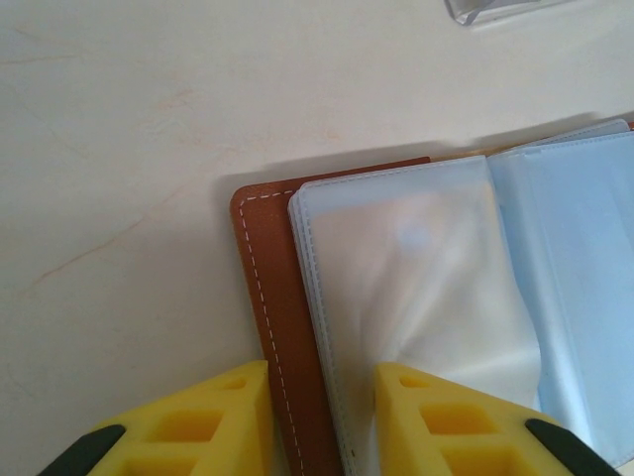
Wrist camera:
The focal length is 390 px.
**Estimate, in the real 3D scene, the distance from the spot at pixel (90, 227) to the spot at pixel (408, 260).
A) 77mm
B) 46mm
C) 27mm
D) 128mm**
A

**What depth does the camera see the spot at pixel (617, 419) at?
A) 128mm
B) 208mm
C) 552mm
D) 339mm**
A

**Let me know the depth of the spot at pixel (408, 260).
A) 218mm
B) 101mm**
B

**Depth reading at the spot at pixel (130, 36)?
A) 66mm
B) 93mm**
B

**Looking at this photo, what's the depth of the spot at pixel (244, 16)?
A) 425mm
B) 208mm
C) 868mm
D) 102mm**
D

